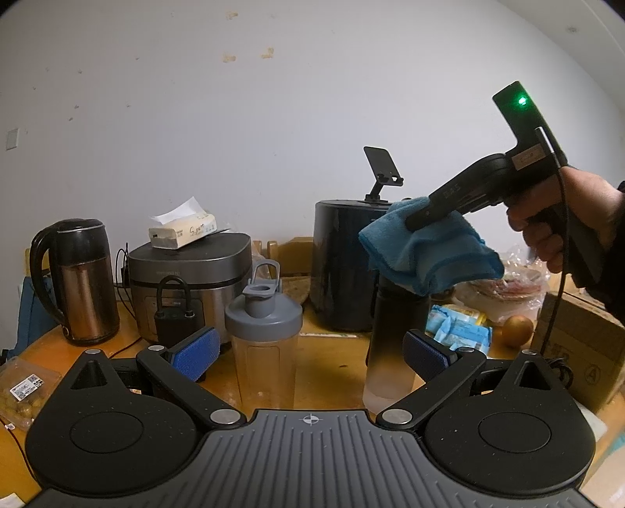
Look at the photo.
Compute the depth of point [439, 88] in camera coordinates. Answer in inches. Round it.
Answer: Close to 38 in.
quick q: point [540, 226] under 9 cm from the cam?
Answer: No
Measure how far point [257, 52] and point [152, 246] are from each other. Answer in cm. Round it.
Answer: Roughly 79 cm.
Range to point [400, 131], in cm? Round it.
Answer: Maybe 99 cm.
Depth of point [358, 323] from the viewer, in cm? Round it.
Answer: The camera is 65 cm from point [358, 323].
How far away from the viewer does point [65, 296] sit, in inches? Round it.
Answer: I'd estimate 17 in.
